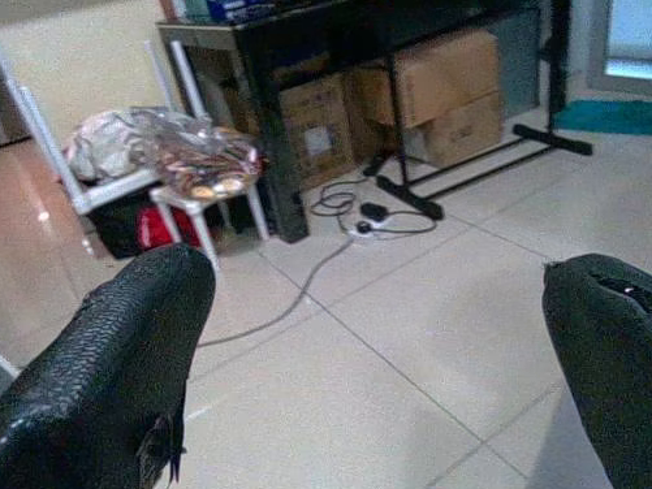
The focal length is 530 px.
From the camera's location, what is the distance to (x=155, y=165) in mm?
1568

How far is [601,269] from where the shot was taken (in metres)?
0.09

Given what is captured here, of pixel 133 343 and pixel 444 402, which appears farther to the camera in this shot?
pixel 444 402

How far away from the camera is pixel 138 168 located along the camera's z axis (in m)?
1.76

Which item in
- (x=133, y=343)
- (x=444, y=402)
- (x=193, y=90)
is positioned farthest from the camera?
(x=193, y=90)

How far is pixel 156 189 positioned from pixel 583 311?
1.68 metres

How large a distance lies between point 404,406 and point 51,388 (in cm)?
109.4

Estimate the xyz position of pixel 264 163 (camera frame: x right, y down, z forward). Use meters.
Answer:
(-0.181, -0.244, 1.596)

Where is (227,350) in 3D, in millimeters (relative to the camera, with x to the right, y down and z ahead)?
(-244, 263, 1335)

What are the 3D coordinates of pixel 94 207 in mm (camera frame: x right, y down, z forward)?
(-734, -119, 1705)

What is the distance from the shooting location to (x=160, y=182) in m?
1.76

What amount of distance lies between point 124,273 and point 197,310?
1.6cm

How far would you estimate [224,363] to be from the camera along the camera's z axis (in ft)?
4.27

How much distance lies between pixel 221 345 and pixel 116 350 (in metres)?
1.34

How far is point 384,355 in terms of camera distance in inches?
47.89

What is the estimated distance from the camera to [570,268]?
94 mm

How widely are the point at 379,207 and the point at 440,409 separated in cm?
73.3

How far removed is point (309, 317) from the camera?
138.0 cm

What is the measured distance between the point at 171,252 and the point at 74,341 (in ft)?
0.12

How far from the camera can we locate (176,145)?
1.49m

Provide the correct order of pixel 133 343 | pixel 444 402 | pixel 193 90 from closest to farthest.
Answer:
pixel 133 343 < pixel 444 402 < pixel 193 90
